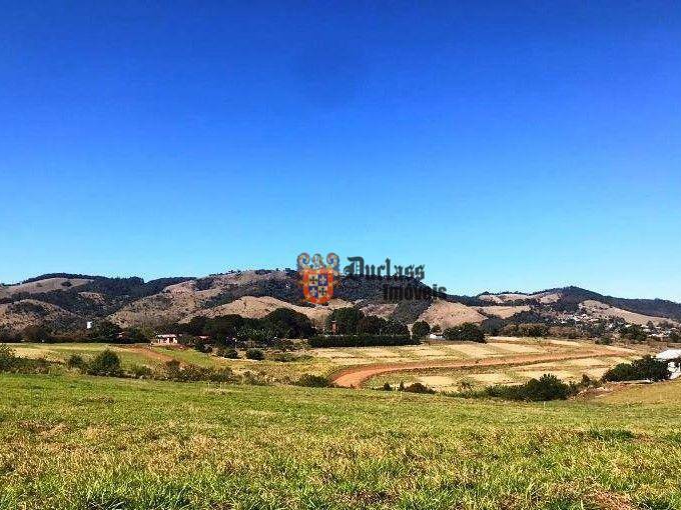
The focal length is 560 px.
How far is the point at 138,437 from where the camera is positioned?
496 inches

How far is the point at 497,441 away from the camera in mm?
11778

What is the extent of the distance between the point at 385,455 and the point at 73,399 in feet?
60.7

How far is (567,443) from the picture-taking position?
11.6m

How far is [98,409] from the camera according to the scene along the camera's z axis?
765 inches

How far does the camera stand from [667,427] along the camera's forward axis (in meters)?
17.1

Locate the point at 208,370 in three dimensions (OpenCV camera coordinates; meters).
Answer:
(-13.70, 12.06, 58.17)

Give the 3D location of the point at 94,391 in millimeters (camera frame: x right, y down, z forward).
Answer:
(-13196, 7350, 30069)

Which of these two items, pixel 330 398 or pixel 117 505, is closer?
pixel 117 505

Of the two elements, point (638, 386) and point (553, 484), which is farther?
point (638, 386)

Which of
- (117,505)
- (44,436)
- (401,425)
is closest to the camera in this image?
(117,505)

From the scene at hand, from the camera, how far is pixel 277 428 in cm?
1568

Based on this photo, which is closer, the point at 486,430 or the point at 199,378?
the point at 486,430

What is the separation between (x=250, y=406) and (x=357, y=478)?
57.5ft

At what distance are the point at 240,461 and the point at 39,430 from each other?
23.7 ft

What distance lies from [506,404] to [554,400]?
22621mm

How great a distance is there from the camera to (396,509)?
6493mm

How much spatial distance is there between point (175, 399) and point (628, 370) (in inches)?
2490

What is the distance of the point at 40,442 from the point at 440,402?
2773 centimetres

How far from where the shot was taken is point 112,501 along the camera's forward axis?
660 cm

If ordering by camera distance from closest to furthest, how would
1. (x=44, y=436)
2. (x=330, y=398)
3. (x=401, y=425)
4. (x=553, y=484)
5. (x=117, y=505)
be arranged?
1. (x=117, y=505)
2. (x=553, y=484)
3. (x=44, y=436)
4. (x=401, y=425)
5. (x=330, y=398)

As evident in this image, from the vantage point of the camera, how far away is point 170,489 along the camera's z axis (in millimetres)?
7177

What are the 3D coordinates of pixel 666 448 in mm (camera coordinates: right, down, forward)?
(6465, 3846, 10989)
